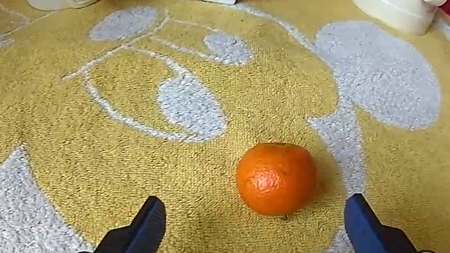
how far away is the dimpled orange mandarin @ (275,175) from the camera in this shot
=> approx. 5 inches
Quick one: is the dimpled orange mandarin @ (275,175) under 3 inches wide?
=> yep
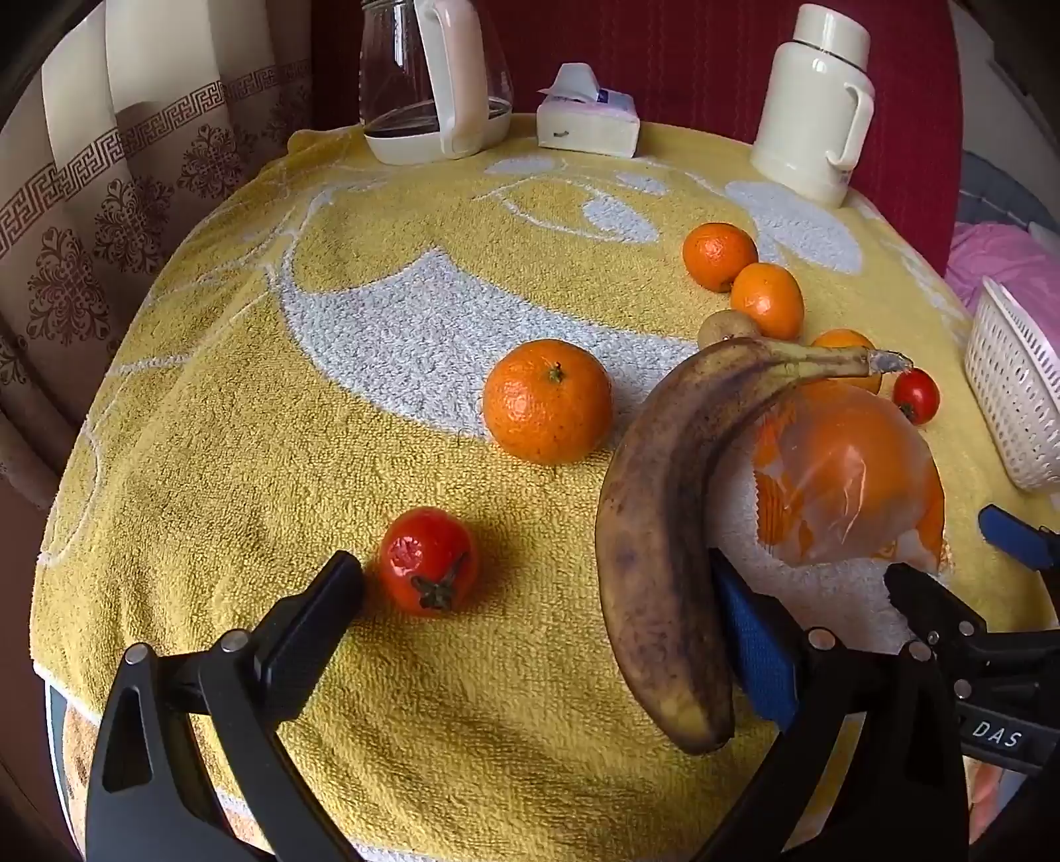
how far away is the red tomato @ (428,557) from the camera in this shot
=> approx. 4 inches
Quick one: is the large orange @ (546,396) under 4 inches wide?
=> yep
